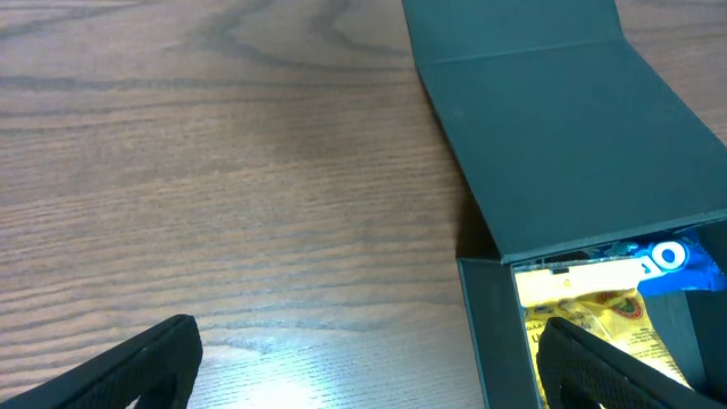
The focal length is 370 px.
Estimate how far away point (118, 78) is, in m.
0.284
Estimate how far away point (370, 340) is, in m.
0.285
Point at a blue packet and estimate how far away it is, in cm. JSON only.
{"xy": [677, 261], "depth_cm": 27.4}
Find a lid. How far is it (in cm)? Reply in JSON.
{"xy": [592, 158], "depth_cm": 25.8}
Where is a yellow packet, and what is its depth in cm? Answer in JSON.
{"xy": [607, 312], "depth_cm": 24.0}
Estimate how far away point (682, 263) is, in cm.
27.4
